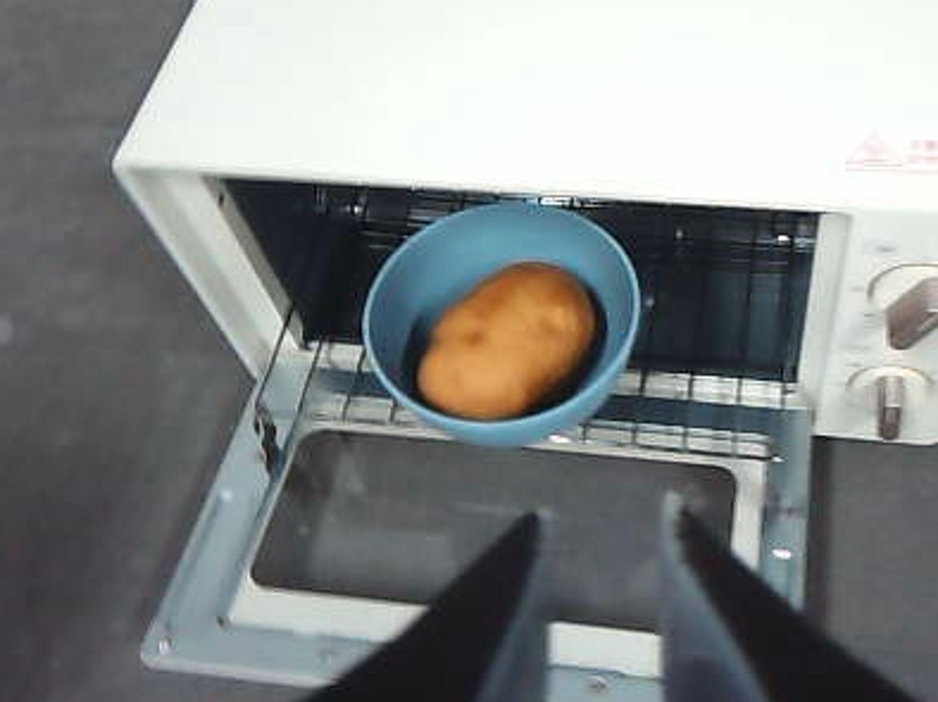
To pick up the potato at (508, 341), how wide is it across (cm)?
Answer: 5.8
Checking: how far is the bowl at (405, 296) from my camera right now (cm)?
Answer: 49.1
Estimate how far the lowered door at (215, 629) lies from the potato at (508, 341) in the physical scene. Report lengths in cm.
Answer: 19.0
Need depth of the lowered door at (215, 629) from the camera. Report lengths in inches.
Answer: 19.1
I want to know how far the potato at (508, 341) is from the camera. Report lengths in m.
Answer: 0.453
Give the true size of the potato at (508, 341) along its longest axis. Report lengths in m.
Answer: 0.085
